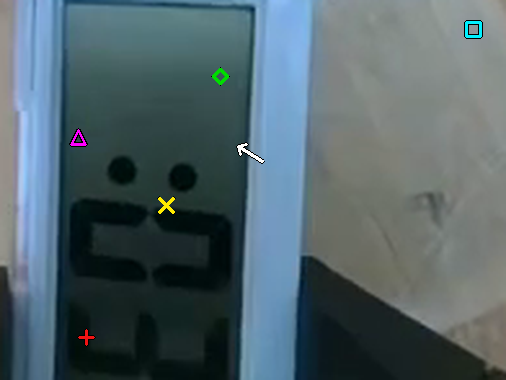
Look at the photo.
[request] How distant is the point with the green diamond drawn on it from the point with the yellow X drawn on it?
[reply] 1.4 centimetres
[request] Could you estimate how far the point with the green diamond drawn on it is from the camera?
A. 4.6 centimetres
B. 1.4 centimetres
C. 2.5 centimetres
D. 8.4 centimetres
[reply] D.
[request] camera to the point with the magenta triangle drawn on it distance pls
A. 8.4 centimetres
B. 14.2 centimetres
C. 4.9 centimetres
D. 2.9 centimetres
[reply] A.
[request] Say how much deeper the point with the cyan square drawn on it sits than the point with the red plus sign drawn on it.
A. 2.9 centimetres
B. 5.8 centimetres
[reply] B.
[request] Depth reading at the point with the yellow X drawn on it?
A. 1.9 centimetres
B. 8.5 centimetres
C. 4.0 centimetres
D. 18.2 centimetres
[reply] B.
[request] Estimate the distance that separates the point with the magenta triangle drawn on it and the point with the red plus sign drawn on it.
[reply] 2.1 centimetres
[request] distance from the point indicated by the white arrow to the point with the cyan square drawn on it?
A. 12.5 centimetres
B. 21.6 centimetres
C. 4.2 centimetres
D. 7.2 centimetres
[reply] D.
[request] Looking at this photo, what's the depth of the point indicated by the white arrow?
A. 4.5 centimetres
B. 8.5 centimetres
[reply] B.
